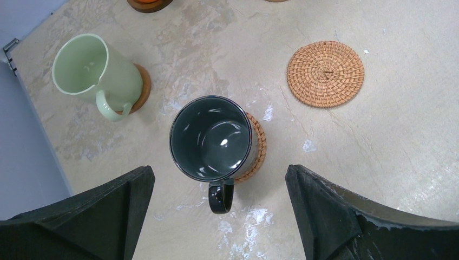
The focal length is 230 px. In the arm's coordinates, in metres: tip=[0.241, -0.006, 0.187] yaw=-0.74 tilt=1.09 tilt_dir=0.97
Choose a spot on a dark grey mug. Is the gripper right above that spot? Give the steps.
Dark grey mug: pixel (212, 137)
Going straight down, the gripper lands at: (260, 181)
Error right in the picture ≈ -0.061 m
Error up in the picture ≈ 0.059 m
Picture right, in the arm's axes = (cos(yaw), sin(yaw)) = (cos(-0.74), sin(-0.74)) = (0.738, -0.674)
Picture up, in the arm's axes = (-sin(yaw), cos(yaw)) = (0.674, 0.738)
Move = error right × picture right + error up × picture up = -0.061 × (0.738, -0.674) + 0.059 × (0.674, 0.738) = (-0.005, 0.085) m
Target = tip + move = (0.241, -0.006) + (-0.005, 0.085) = (0.236, 0.079) m
Length of the move = √((-0.005)² + 0.085²) = 0.085 m
Lined up (within 0.02 m)? 0.085 ≥ 0.02, so no
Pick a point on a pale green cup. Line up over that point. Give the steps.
Pale green cup: pixel (90, 65)
Going straight down, the gripper lands at: (260, 181)
Error right in the picture ≈ -0.239 m
Error up in the picture ≈ 0.169 m
Picture right, in the arm's axes = (cos(yaw), sin(yaw)) = (cos(-0.74), sin(-0.74)) = (0.738, -0.674)
Picture up, in the arm's axes = (-sin(yaw), cos(yaw)) = (0.674, 0.738)
Move = error right × picture right + error up × picture up = -0.239 × (0.738, -0.674) + 0.169 × (0.674, 0.738) = (-0.062, 0.286) m
Target = tip + move = (0.241, -0.006) + (-0.062, 0.286) = (0.179, 0.280) m
Length of the move = √((-0.062)² + 0.286²) = 0.293 m
Lined up before moving (within 0.02 m)? 0.293 ≥ 0.02, so no
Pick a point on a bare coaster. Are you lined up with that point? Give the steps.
Bare coaster: pixel (326, 73)
Going straight down, the gripper lands at: (260, 181)
Error right in the picture ≈ 0.095 m
Error up in the picture ≈ 0.142 m
Picture right, in the arm's axes = (cos(yaw), sin(yaw)) = (cos(-0.74), sin(-0.74)) = (0.738, -0.674)
Picture up, in the arm's axes = (-sin(yaw), cos(yaw)) = (0.674, 0.738)
Move = error right × picture right + error up × picture up = 0.095 × (0.738, -0.674) + 0.142 × (0.674, 0.738) = (0.166, 0.041) m
Target = tip + move = (0.241, -0.006) + (0.166, 0.041) = (0.407, 0.035) m
Length of the move = √(0.166² + 0.041²) = 0.171 m
Lined up (within 0.02 m)? 0.171 ≥ 0.02, so no
